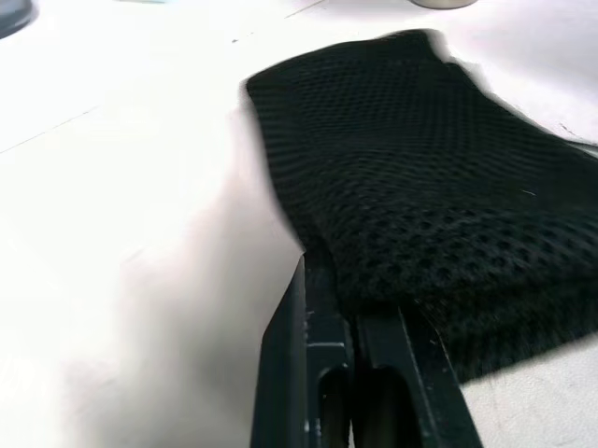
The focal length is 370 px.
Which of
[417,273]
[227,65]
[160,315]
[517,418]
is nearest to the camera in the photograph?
[417,273]

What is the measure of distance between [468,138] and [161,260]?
122 millimetres

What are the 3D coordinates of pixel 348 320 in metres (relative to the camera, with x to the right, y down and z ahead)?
(0.009, 0.016, 0.062)

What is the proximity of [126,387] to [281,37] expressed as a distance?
0.672ft

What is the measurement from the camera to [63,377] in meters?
0.110

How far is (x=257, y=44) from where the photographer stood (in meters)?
0.223

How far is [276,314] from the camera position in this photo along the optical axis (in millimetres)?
64

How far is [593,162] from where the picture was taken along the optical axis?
4.98 inches

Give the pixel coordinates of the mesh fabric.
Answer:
(420, 187)

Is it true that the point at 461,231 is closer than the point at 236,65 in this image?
Yes

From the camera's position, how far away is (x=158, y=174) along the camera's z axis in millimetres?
161

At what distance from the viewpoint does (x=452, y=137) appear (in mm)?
137

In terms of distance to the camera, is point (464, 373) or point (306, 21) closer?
point (464, 373)

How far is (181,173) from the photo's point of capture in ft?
0.519

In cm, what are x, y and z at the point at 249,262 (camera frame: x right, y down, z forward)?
(-1.6, 1.2, 12.0)

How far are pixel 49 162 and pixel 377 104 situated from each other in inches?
6.15

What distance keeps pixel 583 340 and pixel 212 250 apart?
10.8cm

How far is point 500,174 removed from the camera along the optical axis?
120 millimetres
